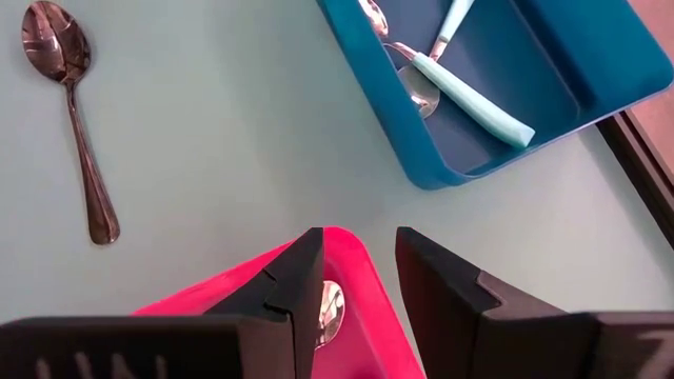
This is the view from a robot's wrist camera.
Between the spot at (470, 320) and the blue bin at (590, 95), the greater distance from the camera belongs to the blue bin at (590, 95).
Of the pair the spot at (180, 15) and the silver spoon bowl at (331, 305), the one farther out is the spot at (180, 15).
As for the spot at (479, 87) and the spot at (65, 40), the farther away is the spot at (479, 87).
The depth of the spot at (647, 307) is 0.256 m.
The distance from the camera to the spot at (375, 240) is 0.242 m.
